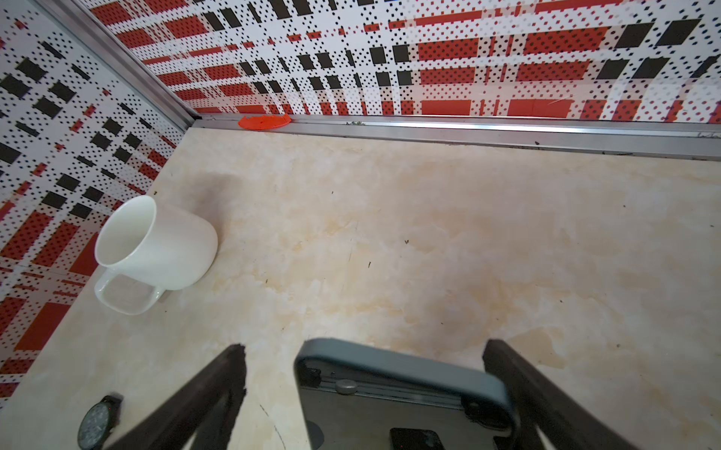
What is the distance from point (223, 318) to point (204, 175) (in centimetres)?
24.0

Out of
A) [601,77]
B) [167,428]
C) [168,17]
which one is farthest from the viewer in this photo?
[168,17]

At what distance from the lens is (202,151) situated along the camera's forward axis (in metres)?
0.450

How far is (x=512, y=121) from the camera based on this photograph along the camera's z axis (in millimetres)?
330

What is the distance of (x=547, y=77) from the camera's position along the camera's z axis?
11.76 inches

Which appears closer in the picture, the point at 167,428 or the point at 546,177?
the point at 167,428

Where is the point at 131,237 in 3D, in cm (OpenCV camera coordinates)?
(-28.5, 1.9, 30.9)

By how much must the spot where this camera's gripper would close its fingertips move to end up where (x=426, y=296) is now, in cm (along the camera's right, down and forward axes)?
(6.3, 2.0, 15.8)

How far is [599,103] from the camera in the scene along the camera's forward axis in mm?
299

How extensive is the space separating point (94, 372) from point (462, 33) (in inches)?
23.06

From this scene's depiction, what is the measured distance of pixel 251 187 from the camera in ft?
1.252

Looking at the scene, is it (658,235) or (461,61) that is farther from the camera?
(461,61)

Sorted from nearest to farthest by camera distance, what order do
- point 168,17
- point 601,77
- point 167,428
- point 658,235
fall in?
point 167,428 → point 658,235 → point 601,77 → point 168,17

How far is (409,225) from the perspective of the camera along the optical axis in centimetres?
29.0

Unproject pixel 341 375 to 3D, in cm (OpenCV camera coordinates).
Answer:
(-0.7, 4.7, 8.2)

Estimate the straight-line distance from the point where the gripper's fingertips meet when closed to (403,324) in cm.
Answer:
16.3

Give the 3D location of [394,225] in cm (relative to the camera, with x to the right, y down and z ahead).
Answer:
(3.7, 0.4, 29.4)

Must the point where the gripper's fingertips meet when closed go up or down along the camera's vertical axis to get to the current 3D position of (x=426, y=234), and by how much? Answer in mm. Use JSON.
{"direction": "up", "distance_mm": 37}

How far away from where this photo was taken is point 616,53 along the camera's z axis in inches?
10.15

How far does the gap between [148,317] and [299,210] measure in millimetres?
237

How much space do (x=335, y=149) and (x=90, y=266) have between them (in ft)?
1.587

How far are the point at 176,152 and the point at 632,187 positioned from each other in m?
0.661

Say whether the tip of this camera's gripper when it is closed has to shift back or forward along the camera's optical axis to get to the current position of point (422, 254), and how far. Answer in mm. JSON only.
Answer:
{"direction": "forward", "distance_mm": 176}

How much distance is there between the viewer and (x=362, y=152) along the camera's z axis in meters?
0.353

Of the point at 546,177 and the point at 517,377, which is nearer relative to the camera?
the point at 517,377

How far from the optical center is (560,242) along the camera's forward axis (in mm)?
242

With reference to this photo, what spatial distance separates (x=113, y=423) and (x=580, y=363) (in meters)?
0.468
